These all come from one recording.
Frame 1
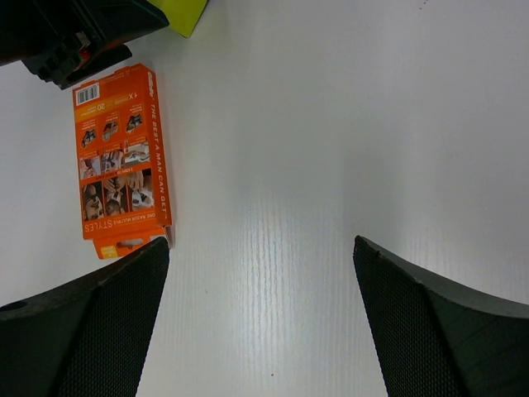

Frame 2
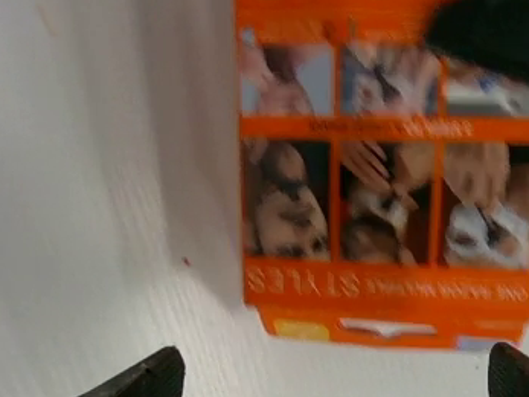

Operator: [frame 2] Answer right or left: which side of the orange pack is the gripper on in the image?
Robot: left
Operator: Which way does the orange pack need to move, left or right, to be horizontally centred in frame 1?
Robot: right
